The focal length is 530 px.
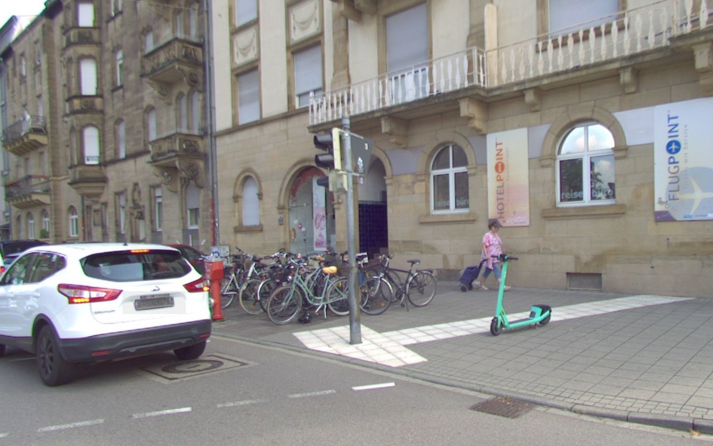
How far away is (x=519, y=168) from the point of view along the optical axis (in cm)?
1206

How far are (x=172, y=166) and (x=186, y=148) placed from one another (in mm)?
1770

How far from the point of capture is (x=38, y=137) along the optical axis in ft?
116

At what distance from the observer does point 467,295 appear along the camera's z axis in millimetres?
11502

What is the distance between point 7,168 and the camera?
46.4 meters

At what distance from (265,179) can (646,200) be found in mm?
13029

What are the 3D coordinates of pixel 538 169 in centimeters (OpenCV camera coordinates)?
(415, -118, 1176)

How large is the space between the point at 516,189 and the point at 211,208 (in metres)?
13.7

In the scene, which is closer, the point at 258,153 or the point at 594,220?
the point at 594,220

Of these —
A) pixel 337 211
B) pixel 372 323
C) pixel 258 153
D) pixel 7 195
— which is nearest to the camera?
pixel 372 323

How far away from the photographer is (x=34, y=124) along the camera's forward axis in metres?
35.5

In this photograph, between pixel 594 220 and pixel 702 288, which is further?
pixel 594 220

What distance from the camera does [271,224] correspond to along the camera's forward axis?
63.0 ft

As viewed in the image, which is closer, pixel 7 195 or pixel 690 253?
pixel 690 253

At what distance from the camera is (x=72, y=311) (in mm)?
5561

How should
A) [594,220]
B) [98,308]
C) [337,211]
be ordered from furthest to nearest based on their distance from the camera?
[337,211], [594,220], [98,308]

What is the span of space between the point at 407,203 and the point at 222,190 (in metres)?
9.69

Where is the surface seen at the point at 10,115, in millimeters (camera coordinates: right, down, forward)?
(-26210, -7886, 43635)

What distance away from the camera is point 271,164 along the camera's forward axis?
1917 centimetres

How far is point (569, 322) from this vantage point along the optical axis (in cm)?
812

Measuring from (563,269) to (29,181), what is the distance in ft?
115

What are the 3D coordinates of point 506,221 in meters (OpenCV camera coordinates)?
(3.58, -0.05, 12.31)

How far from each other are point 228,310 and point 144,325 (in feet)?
3.43
